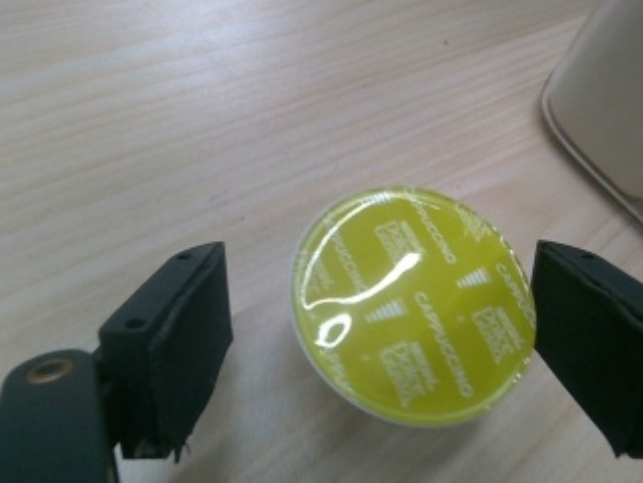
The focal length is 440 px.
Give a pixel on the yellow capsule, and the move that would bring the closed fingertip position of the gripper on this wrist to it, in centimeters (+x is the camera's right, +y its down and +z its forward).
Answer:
(412, 302), offset (0.6, 0.5, -2.2)

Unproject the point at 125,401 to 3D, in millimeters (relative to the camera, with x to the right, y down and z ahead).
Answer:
(-29, 23, 65)

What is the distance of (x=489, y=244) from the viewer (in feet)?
0.34

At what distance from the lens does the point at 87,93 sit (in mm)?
157

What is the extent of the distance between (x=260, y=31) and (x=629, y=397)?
18.2cm

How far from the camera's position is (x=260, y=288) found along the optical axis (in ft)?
0.42

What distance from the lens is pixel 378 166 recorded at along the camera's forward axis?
15.9 centimetres

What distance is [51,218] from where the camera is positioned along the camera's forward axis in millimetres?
132

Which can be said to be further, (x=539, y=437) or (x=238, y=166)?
(x=238, y=166)

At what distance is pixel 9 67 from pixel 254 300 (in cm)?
12.5

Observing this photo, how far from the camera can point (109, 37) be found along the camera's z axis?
0.566 ft

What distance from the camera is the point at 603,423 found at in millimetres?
73

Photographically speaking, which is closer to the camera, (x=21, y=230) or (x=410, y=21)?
(x=21, y=230)

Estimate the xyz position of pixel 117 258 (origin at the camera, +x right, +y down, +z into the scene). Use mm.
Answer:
(-59, 5, 128)

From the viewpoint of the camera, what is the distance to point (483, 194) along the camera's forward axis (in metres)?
0.16

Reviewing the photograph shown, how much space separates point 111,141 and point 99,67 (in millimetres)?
37

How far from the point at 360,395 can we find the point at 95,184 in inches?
4.27

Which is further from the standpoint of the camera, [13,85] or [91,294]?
[13,85]
